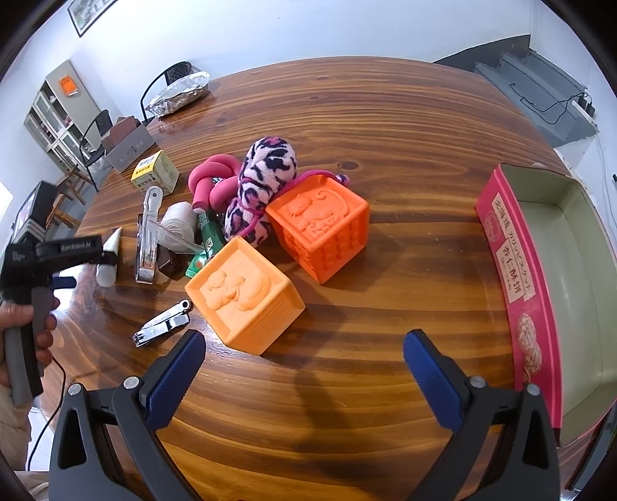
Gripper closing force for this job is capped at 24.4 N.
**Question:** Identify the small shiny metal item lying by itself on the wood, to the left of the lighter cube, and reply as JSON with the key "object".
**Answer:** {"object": "nail clipper"}

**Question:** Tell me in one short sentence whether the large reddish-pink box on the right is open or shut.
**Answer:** The box is open.

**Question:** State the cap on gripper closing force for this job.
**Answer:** 24.4 N

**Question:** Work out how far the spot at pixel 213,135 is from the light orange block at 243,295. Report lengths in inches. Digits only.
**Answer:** 12.8

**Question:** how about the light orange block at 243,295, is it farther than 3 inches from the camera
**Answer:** Yes

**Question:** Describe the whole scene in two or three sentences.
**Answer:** A glossy wooden table holds two orange embossed cubes, a knotted pink and animal-print item, and a cluster of small household things. A large reddish-pink box sits at the right, and dark gripper fingers with blue pads reach in from the bottom. At the left, a person's hand holds a black and grey device, with chairs and a cabinet in the background.

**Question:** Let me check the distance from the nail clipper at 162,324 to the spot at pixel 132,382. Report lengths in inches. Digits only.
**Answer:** 5.4

